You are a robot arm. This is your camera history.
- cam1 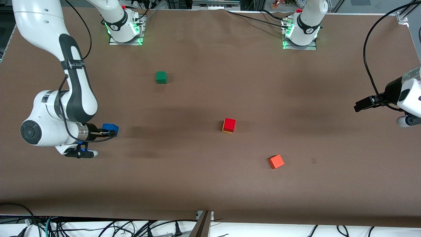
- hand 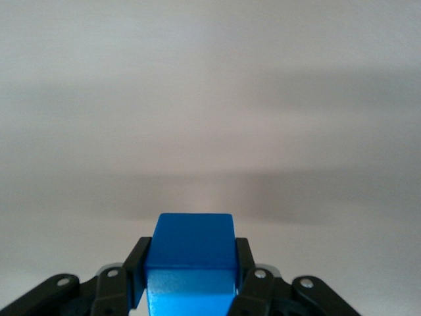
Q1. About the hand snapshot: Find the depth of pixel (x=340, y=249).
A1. Roughly 28.7 cm.

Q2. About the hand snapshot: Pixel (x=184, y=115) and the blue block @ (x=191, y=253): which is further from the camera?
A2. Pixel (x=184, y=115) is farther.

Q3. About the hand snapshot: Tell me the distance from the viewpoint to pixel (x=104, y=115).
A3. Roughly 26.1 cm from the viewpoint.

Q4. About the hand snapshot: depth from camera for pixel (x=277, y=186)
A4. Maybe 26.8 cm.

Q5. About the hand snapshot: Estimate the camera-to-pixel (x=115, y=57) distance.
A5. The depth is 23.8 cm.

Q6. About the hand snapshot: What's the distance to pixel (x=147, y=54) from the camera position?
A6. 23.4 cm or so.

